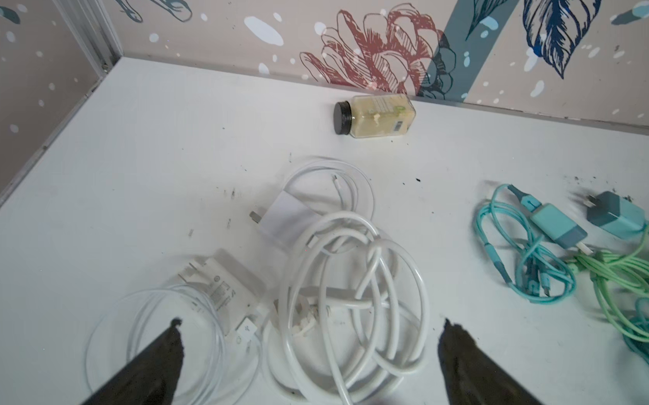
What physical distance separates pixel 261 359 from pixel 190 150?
245mm

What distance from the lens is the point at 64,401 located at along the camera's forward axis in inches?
7.73

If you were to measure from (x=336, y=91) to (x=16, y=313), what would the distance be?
444 millimetres

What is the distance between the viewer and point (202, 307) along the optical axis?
220 mm

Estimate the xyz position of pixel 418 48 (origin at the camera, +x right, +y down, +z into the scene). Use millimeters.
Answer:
(151, -235, 423)

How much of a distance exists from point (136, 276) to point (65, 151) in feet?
0.628

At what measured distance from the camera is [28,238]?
245 mm

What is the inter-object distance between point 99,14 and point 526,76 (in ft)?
2.309

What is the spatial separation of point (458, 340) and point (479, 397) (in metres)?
0.014

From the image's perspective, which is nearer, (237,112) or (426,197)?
(426,197)

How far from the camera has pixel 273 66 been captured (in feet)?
1.463

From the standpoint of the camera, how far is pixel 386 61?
0.438 m

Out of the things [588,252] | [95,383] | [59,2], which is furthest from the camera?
[59,2]

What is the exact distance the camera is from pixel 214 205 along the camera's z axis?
295 millimetres

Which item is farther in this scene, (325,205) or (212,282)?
(325,205)

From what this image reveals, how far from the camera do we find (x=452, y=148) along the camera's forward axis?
397 mm

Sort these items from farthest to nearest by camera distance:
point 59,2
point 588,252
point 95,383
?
point 59,2, point 588,252, point 95,383

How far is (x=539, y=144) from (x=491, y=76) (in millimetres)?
131

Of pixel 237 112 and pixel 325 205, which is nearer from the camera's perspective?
pixel 325 205

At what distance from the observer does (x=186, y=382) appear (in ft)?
0.709

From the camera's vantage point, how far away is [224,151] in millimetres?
333

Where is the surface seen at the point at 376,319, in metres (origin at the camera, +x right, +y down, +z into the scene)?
(0.047, 0.099, 0.248)

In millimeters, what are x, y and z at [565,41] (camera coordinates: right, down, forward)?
(367, -232, 411)
